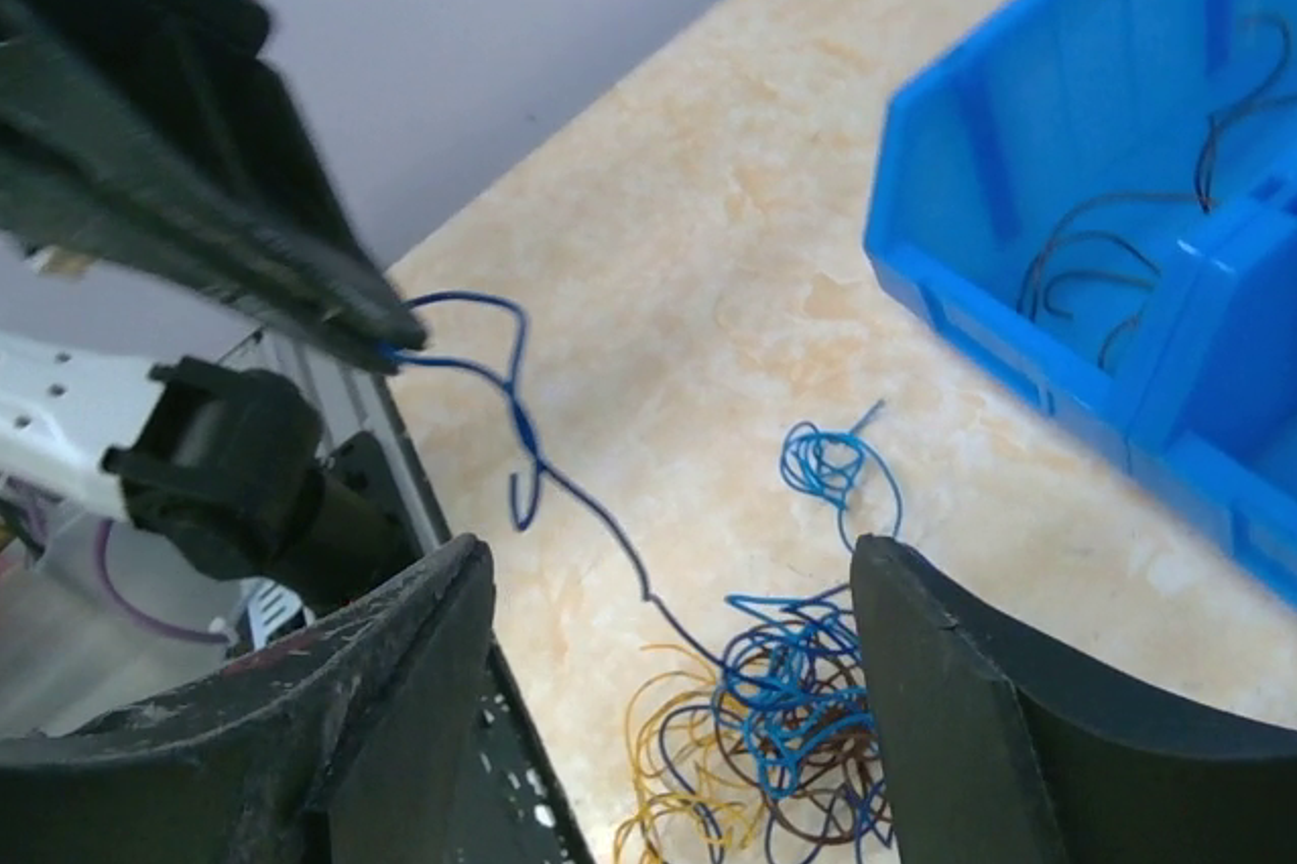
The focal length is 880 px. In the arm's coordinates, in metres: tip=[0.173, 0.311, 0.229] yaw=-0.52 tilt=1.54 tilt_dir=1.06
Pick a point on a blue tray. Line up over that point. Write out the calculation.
Blue tray: pixel (1259, 334)
Spot straight below the gripper: (944, 839)
Error right in the picture ≈ 0.138 m
Error up in the picture ≈ 0.118 m
Picture right, in the arm's axes = (cos(yaw), sin(yaw)) = (cos(-0.52), sin(-0.52)) = (0.868, -0.497)
Picture up, in the arm's axes = (-sin(yaw), cos(yaw)) = (0.497, 0.868)
Move = error right × picture right + error up × picture up = 0.138 × (0.868, -0.497) + 0.118 × (0.497, 0.868) = (0.178, 0.034) m
Target = tip + move = (0.173, 0.311) + (0.178, 0.034) = (0.351, 0.345) m
Length of the move = √(0.178² + 0.034²) = 0.181 m
Lined up before moving (within 0.02 m)? 0.181 ≥ 0.02, so no
